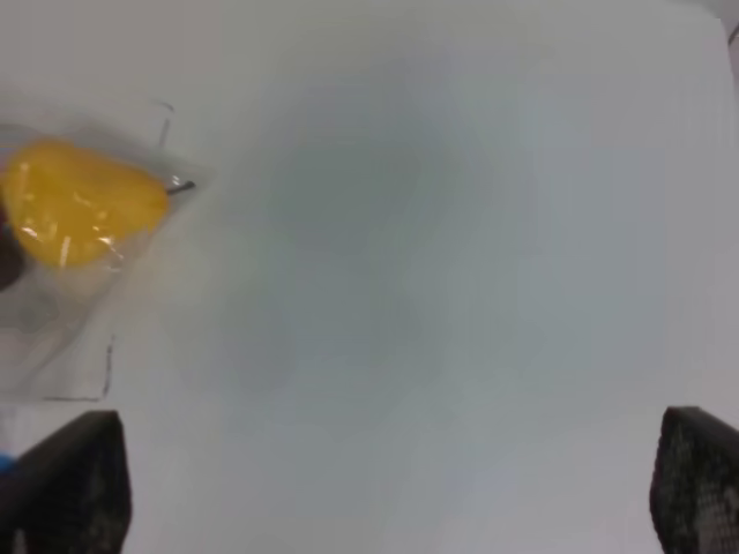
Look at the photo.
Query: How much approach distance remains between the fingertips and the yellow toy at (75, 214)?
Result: Approx. 31.0 centimetres.
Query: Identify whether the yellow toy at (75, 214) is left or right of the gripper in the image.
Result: Left.
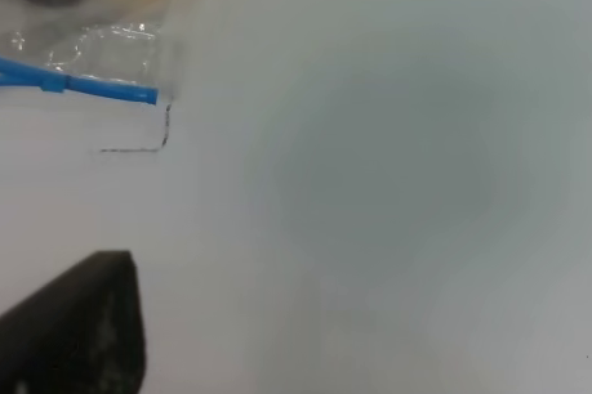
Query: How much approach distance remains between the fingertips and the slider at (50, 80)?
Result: Approx. 32.6 centimetres.
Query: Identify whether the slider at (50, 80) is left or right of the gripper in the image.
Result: Left.
